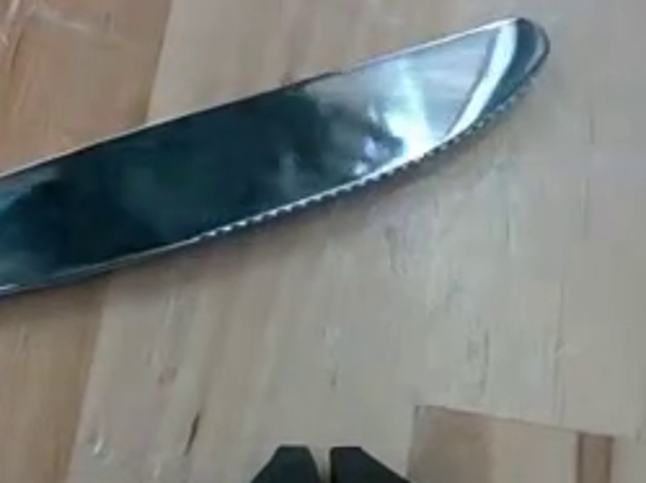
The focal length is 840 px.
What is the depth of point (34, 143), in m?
0.115
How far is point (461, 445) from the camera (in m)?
0.108
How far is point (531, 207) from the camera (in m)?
0.117
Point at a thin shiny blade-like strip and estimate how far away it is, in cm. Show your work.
Pixel: (257, 156)
Edge pixels: (170, 119), (206, 235)
Span in the image = √((206 - 170)² + (235 - 119)²) = 121 px
Physical span ≈ 1.7 cm
Distance from the camera = focal length · physical span / span in the image = 840 · 1.7 / 121 = 11.8 cm
